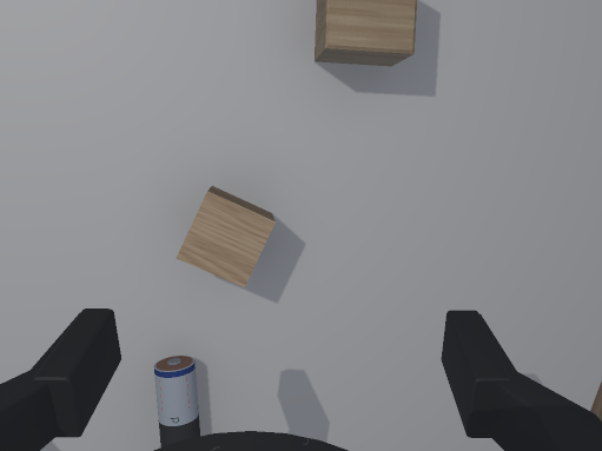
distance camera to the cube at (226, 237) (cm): 25.7
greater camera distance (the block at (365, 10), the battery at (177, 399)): battery
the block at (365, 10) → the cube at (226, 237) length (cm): 12.4
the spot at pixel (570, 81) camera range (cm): 30.0
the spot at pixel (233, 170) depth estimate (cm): 28.8
